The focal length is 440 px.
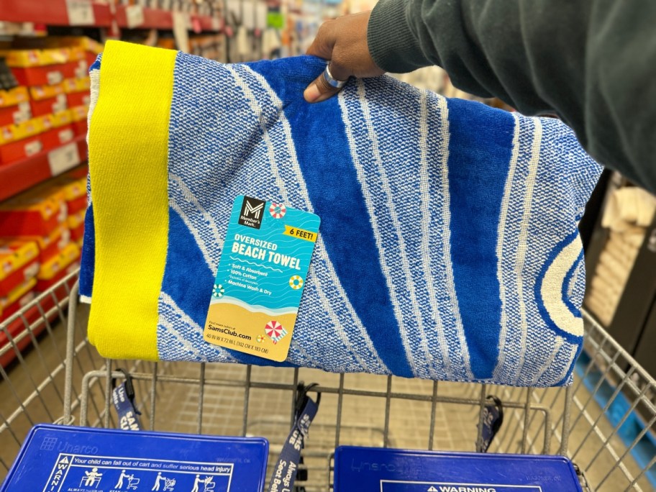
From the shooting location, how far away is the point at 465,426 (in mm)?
1165

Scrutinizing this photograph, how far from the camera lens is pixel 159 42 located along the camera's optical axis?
2.04 meters

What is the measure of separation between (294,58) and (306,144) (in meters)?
0.10

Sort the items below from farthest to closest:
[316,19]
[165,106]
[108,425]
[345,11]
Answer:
[316,19]
[345,11]
[108,425]
[165,106]

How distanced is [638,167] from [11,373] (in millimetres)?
1734

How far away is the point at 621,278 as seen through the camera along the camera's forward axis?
61.3 inches

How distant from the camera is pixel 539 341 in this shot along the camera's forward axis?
53cm

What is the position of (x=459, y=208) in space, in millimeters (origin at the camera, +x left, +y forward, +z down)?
(-154, 519, -44)

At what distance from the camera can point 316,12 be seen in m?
3.75

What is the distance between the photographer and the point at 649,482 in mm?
1212

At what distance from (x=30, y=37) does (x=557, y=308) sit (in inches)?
69.5

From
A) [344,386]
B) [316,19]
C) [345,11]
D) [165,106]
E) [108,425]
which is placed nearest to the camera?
[165,106]

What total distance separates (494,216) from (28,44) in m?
1.64

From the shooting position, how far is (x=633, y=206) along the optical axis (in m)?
1.43

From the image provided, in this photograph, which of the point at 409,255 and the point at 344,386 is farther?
the point at 344,386

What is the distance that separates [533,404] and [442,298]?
29 centimetres

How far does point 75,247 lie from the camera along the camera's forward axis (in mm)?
1676

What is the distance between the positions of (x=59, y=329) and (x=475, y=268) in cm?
165

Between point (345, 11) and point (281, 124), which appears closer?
point (281, 124)

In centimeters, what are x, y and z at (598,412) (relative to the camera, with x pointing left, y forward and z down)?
(-89, 145, 54)

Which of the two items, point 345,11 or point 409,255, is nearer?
point 409,255

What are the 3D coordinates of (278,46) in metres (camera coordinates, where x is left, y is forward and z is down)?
(0.34, 3.01, -1.35)

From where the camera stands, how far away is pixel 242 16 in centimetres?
276
